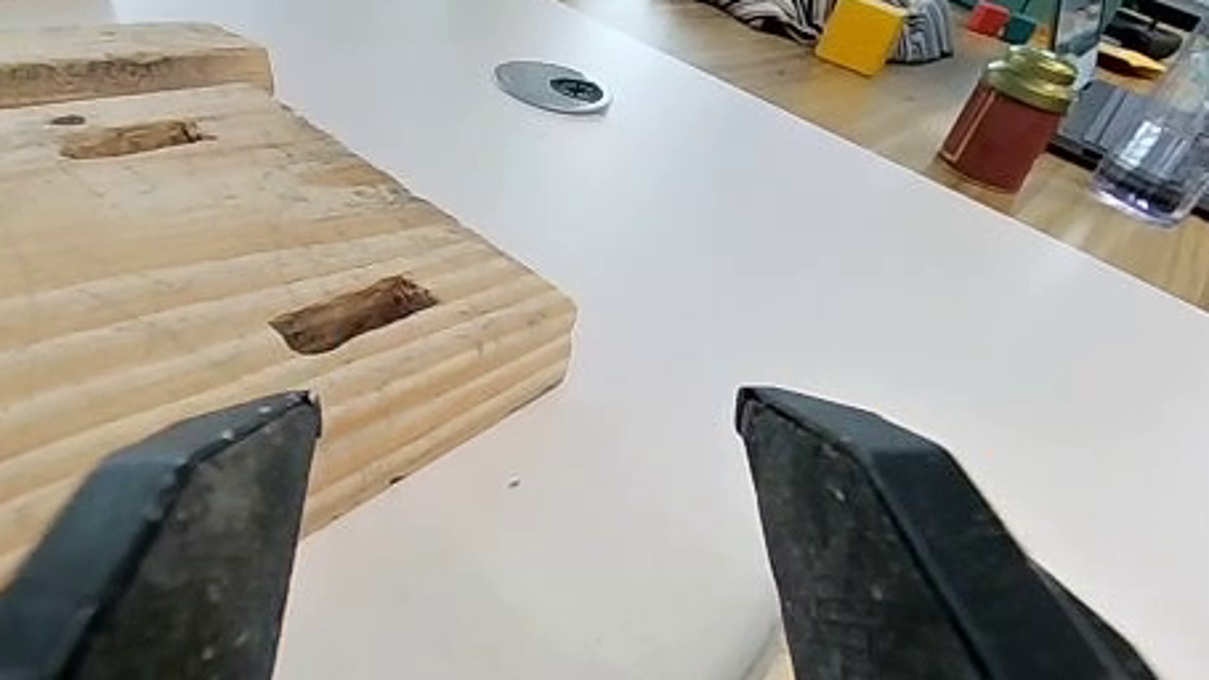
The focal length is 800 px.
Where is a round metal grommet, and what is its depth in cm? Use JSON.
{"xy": [556, 88], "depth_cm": 40.6}
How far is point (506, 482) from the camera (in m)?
0.19
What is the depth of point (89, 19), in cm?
34.1
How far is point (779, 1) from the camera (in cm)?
65.7
